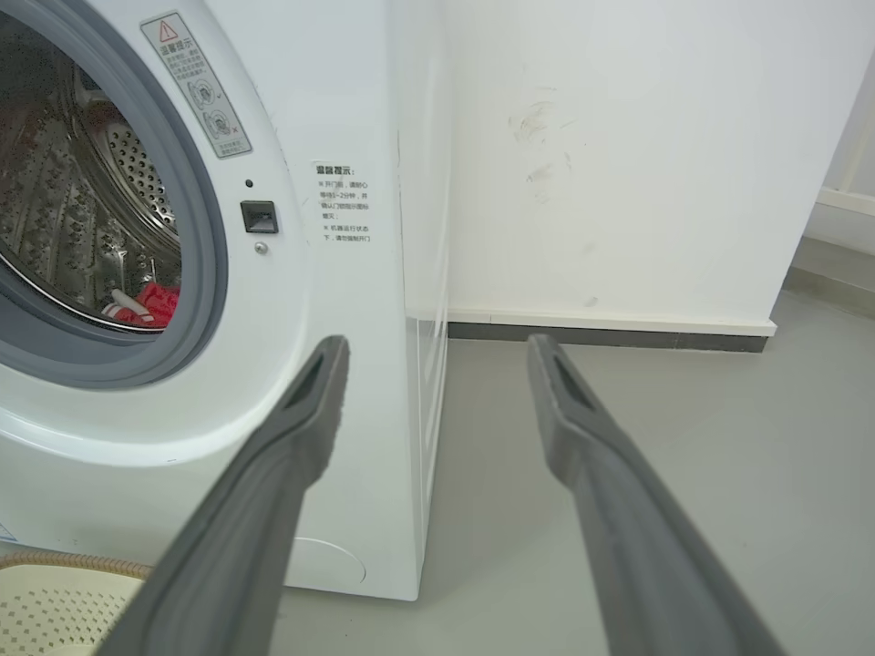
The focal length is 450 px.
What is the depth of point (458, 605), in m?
0.556
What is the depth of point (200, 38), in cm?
25.5
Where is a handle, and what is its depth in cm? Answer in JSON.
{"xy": [677, 611], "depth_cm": 5.7}
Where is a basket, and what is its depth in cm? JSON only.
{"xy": [37, 602], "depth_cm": 46.3}
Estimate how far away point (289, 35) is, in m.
0.233
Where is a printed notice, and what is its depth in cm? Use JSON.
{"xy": [345, 194], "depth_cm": 27.5}
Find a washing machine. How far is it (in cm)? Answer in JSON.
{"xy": [211, 107], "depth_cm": 27.6}
